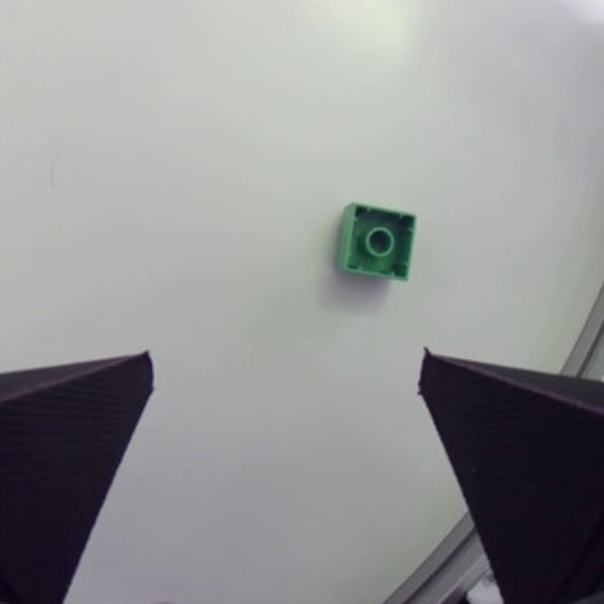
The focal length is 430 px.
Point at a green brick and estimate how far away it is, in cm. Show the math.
Position in the image: (375, 228)
Edge pixels: (371, 276), (380, 209)
Size in the image = √((380 - 371)² + (276 - 209)²) = 68 px
Physical size ≈ 3.3 cm
Distance = focal length × physical size / size in the image = 430 × 3.3 / 68 = 20.9 cm
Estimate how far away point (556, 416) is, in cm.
5.2
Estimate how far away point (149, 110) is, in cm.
20.6
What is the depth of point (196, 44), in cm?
20.8
